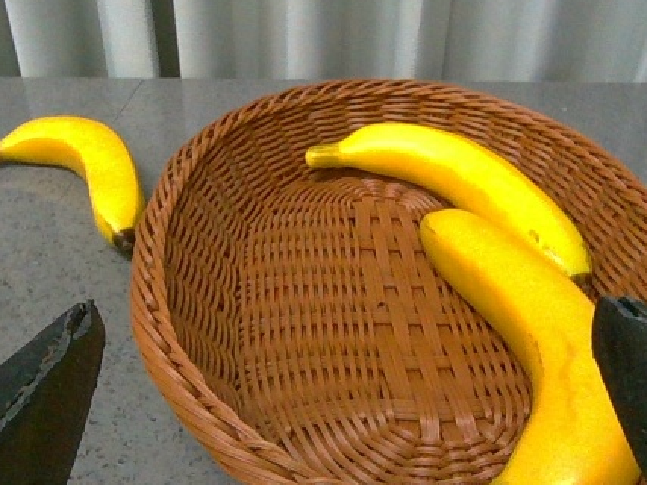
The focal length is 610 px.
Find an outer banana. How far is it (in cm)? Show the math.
Position in the image: (449, 164)
Endpoints: (348, 135), (577, 231)
Size in pixels = sqrt((577 - 348)^2 + (231 - 135)^2) = 248 px
Actual size: about 15.8 cm
Depth = focal length * actual size / size in pixels = 610 * 15.8 / 248 = 38.9 cm
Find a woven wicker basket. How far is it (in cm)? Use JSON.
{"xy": [306, 344], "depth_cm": 29.3}
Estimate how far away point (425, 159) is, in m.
0.39
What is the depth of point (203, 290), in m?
0.30
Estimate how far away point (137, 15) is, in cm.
61.8
